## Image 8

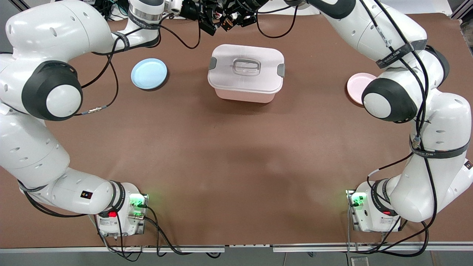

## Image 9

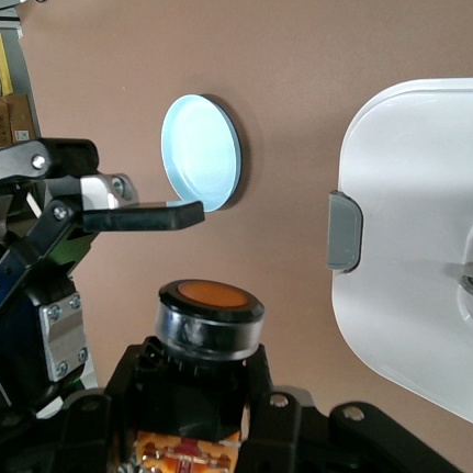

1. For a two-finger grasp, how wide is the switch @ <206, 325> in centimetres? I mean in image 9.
3.3
